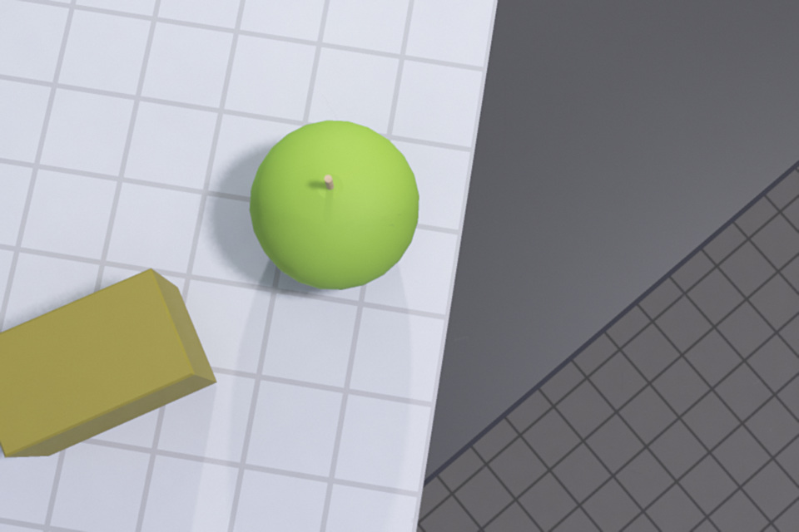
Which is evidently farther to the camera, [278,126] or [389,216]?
[278,126]

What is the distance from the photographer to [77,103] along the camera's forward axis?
1.332ft

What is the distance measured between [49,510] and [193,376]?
0.280ft

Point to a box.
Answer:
(97, 365)

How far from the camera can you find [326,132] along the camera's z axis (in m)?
0.35

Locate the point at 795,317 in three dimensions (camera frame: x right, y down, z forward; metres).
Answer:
(0.478, 0.062, 1.256)

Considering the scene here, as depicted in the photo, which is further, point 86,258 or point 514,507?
point 514,507

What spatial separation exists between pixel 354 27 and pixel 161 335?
0.15 m

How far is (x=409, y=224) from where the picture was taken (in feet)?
1.18

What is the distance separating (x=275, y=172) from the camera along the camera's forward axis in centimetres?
35.0

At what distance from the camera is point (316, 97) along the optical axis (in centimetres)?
40.7

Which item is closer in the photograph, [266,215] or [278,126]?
[266,215]

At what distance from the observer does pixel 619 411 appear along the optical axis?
123.6 centimetres

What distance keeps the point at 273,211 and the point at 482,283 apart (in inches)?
3.56

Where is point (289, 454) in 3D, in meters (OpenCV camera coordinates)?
(-0.041, 0.070, 0.384)

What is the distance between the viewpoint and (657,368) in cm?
124.5

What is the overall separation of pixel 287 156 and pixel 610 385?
0.95 metres

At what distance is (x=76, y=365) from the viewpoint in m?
0.34
